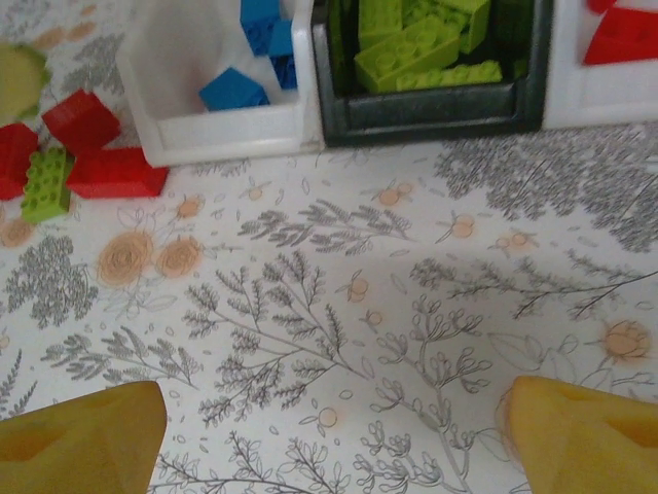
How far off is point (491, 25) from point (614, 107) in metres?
0.110

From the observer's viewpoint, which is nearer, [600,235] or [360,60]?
[600,235]

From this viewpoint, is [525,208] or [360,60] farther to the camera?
[360,60]

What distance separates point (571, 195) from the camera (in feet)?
0.729

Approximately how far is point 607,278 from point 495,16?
182mm

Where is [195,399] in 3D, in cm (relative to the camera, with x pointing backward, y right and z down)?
(-21.3, -7.3, 8.2)

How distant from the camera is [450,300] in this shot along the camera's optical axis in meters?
0.210

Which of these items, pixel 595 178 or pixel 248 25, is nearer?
pixel 595 178

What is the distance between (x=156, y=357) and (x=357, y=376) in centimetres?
11.7

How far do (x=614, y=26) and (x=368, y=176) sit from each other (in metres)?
0.171

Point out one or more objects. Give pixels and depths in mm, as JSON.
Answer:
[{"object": "trays", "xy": [231, 134], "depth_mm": 249}]

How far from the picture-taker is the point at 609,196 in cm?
21.7

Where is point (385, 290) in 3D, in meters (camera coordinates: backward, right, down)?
(-0.219, 0.029, 0.024)

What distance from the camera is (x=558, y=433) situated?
0.075 meters

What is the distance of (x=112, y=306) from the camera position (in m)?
0.253

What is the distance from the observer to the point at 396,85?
265mm

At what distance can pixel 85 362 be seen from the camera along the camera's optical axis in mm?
238

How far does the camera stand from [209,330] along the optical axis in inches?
9.07
